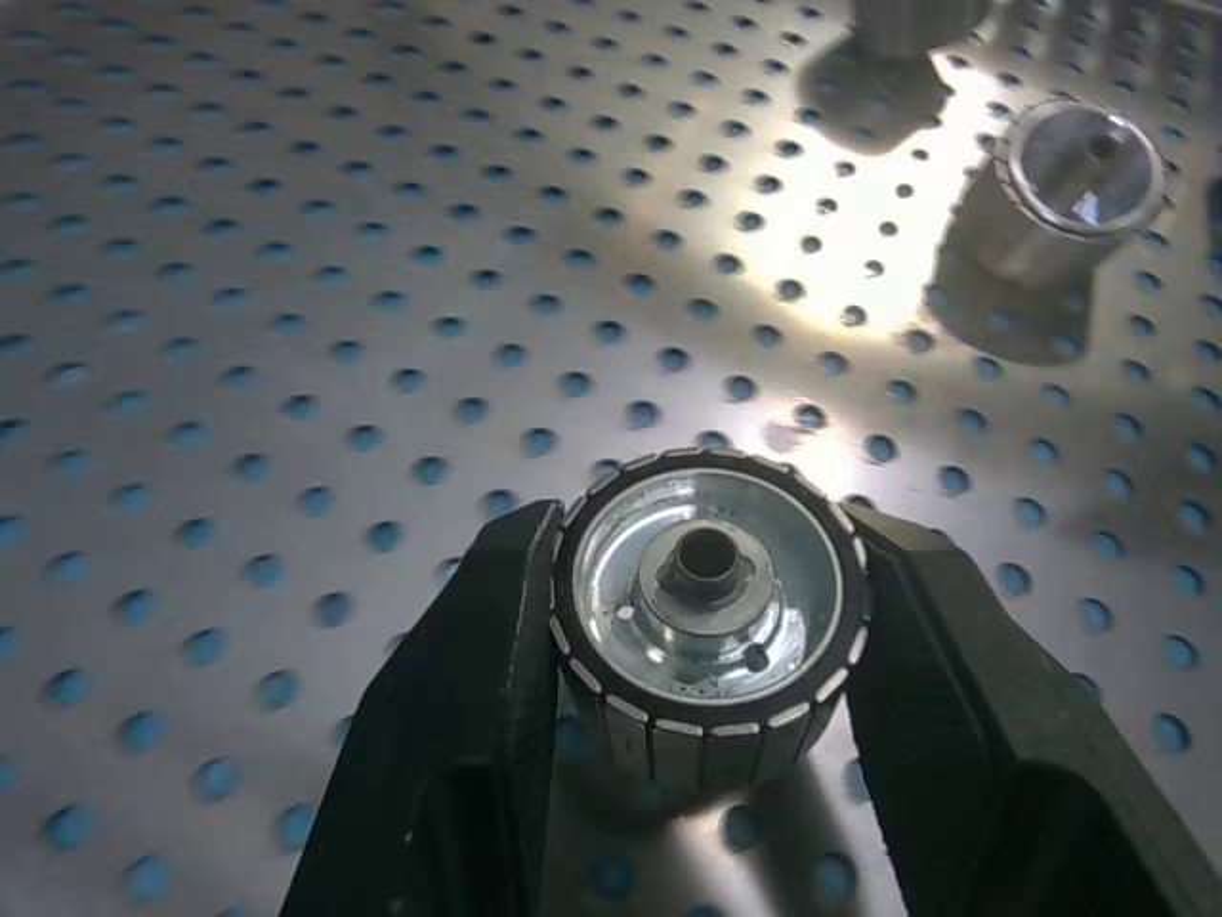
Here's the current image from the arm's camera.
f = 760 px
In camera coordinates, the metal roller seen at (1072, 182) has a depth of 162mm.
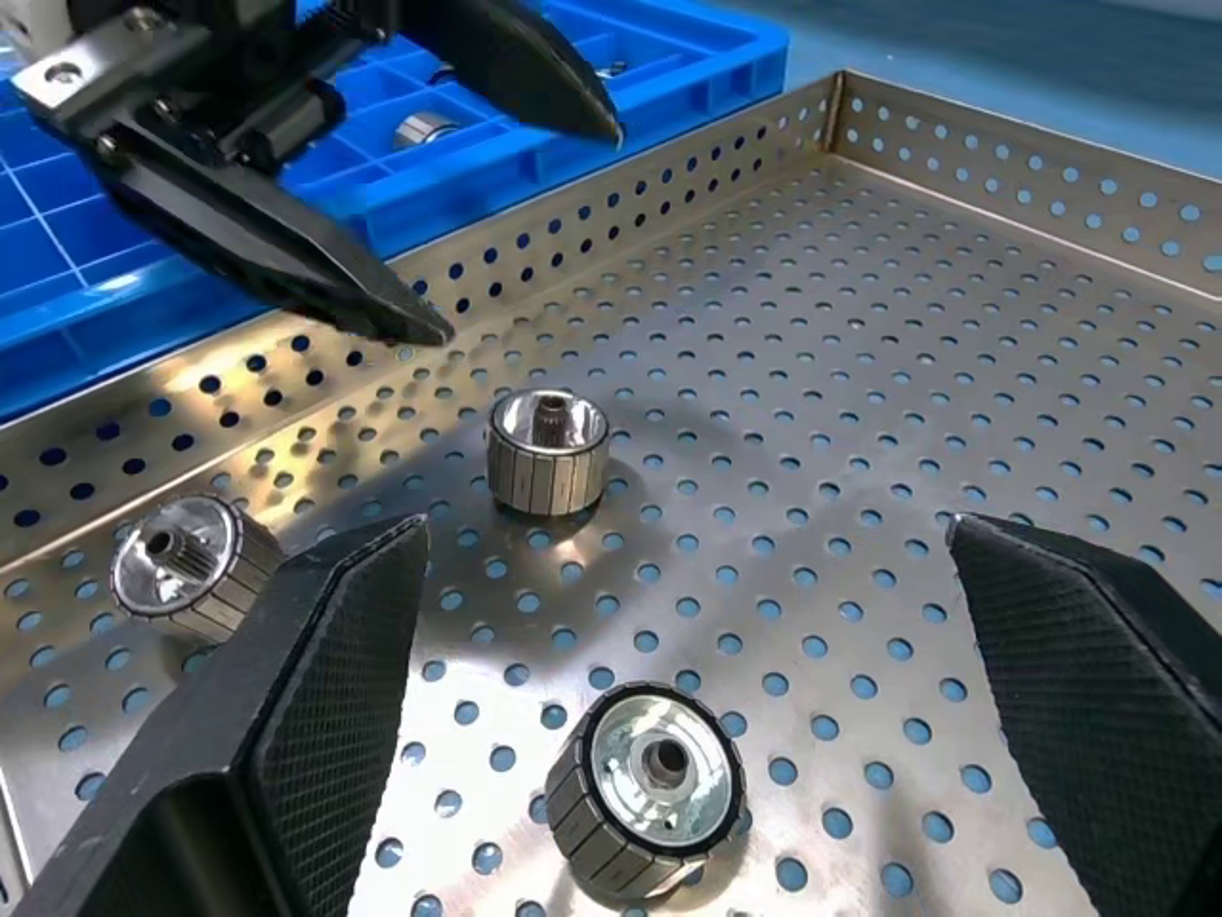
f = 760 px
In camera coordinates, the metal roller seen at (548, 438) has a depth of 208mm.
